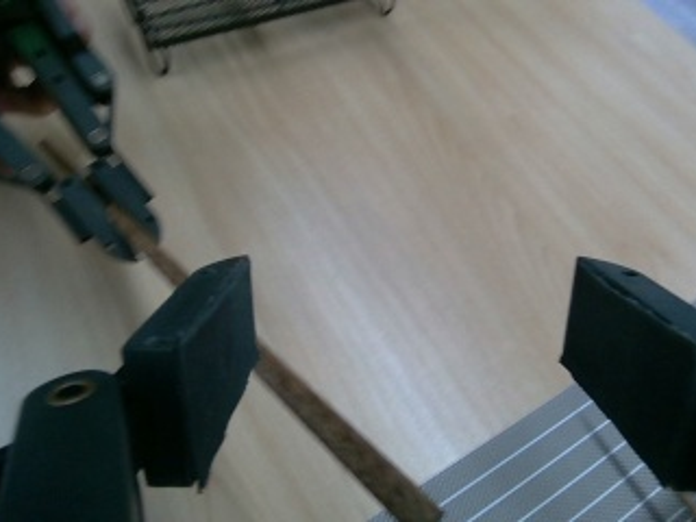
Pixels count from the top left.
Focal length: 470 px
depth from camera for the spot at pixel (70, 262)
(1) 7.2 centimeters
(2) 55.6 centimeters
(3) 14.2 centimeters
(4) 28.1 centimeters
4
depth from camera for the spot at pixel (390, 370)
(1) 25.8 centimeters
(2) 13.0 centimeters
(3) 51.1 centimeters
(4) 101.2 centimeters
1
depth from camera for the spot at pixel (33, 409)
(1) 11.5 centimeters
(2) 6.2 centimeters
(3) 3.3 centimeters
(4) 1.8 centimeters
2
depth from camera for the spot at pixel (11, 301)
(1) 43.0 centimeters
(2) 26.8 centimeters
2
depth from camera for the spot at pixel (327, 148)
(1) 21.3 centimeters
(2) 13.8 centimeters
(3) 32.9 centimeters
3
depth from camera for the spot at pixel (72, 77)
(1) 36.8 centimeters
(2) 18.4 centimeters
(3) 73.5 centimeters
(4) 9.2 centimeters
2
